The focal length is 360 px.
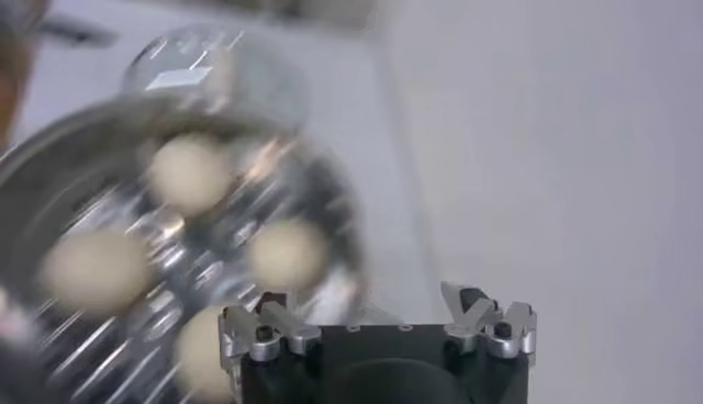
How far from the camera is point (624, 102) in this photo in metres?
0.34

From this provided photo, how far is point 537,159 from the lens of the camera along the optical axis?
428 millimetres

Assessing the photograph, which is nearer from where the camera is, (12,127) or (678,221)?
(678,221)

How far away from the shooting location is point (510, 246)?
0.46m

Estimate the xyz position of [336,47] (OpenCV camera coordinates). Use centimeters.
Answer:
(-3.8, -34.7, 77.8)

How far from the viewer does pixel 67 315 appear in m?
0.30

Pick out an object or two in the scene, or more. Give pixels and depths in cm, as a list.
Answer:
- steamer (44, 143): 28.8 cm
- baozi (189, 172): 35.1 cm

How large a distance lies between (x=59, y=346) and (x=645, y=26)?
22.45 inches

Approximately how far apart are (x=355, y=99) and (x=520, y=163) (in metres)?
0.38

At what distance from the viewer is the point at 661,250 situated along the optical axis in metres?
0.30

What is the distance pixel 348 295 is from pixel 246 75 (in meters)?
0.50

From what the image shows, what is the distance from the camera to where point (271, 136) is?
1.234 feet

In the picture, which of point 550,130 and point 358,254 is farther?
point 550,130

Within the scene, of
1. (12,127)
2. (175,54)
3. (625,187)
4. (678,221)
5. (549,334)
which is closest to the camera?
(678,221)

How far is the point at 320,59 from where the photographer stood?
0.74 m

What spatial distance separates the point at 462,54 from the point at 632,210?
34.2 cm

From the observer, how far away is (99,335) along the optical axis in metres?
0.30

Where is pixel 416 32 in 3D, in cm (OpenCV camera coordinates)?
(11.6, -32.7, 66.9)
